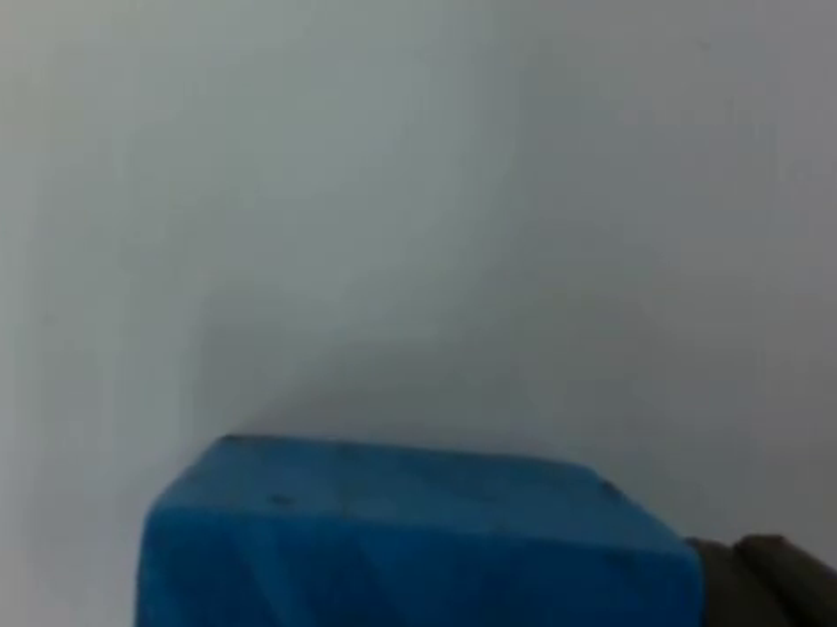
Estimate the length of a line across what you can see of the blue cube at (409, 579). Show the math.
Real span ≈ 5.0 cm
Endpoints: (139, 579), (701, 579)
Apparent span = 701 - 139 = 562 px
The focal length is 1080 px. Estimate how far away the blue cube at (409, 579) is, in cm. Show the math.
Depth = focal length × real span / apparent span = 1080 × 5.0 / 562 = 9.6 cm
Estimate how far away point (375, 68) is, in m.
0.15
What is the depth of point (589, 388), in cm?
14.7
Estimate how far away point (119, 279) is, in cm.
15.2
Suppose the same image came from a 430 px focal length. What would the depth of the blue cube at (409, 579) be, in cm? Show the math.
Depth = focal length × real span / apparent span = 430 × 5.0 / 562 = 3.8 cm
